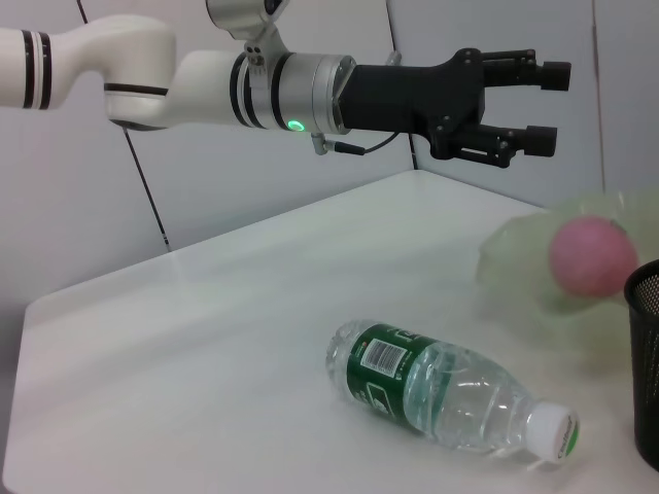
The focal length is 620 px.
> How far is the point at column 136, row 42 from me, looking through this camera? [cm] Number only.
49.3
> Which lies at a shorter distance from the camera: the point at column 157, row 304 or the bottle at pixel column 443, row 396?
bottle at pixel column 443, row 396
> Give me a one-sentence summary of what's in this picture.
A white robot arm with a black two-finger gripper reaches over a white table holding a plastic bottle, a round pink object on something pale green, and a black mesh container.
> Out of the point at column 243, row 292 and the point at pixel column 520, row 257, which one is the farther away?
point at column 243, row 292
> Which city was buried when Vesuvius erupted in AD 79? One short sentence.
Pompeii was buried by the eruption, along with nearby towns such as Herculaneum.
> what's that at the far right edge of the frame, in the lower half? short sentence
It's a black mesh container, only partly in view.
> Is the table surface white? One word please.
Yes
